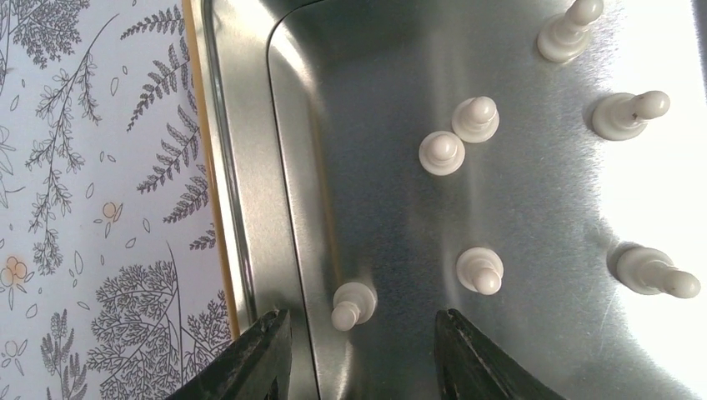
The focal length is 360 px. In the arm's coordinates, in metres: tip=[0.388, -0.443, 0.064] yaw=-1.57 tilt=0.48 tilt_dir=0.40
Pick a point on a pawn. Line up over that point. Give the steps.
Pawn: at (646, 272)
Where the gripper would land: (385, 289)
Gap right in the image ~ 0.084 m
Gap up in the image ~ 0.011 m
Image right, in the arm's axes = (cos(yaw), sin(yaw)) = (cos(-1.57), sin(-1.57)) = (0.001, -1.000)
Image up, in the arm's axes = (-sin(yaw), cos(yaw)) = (1.000, 0.001)
Move = gap right * image right + gap up * image up = 0.084 * (0.001, -1.000) + 0.011 * (1.000, 0.001) = (0.011, -0.084) m
Target = tip + move = (0.388, -0.443) + (0.011, -0.084) = (0.399, -0.527) m
Length of the move = sqrt(0.011**2 + (-0.084)**2) = 0.085 m
Lined up before the move (within 0.02 m)? 0.085 >= 0.02, so no
